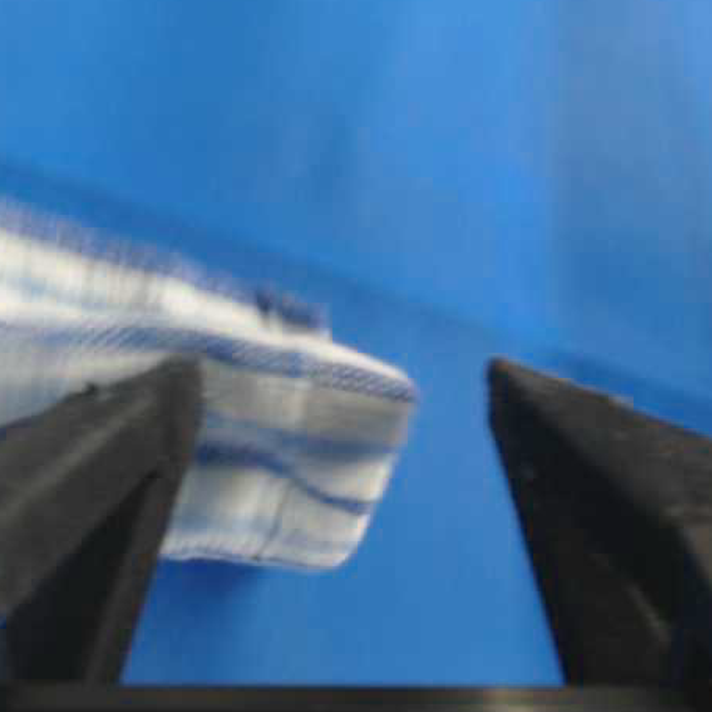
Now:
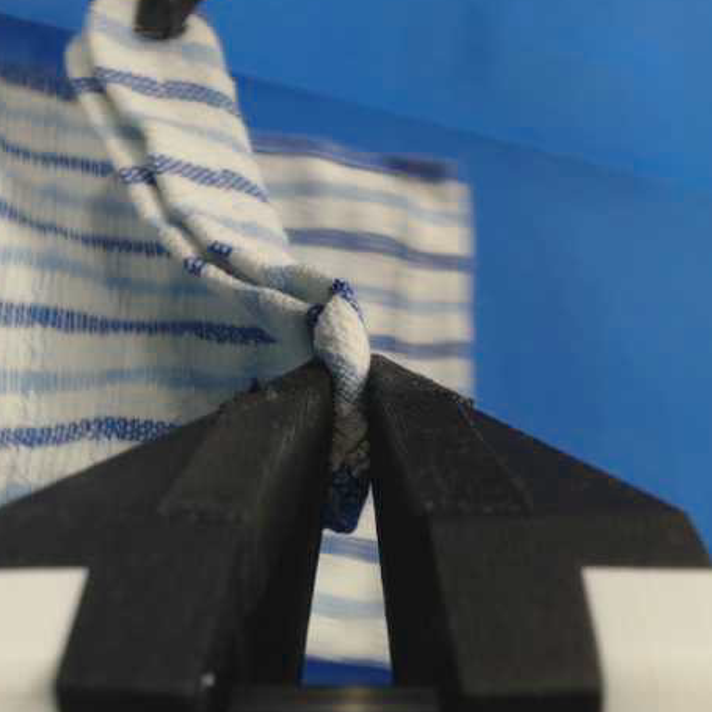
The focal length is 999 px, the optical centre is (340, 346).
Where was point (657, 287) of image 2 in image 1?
hidden
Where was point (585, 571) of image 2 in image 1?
on the gripper
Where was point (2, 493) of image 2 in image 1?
out of view
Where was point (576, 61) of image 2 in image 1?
[465, 193]
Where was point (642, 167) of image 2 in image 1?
[519, 322]
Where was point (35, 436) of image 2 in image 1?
out of view
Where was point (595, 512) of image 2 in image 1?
on the gripper
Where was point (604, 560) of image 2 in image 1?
on the gripper
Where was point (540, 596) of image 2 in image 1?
on the gripper
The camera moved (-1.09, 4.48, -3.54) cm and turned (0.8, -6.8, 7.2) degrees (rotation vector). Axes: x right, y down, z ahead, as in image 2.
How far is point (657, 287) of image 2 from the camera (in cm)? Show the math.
In image 1: hidden, so can't triangulate
Depth: about 29.2 cm
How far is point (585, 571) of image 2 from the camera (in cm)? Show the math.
In image 1: it moves with the camera, so can't triangulate
Depth: about 7.9 cm
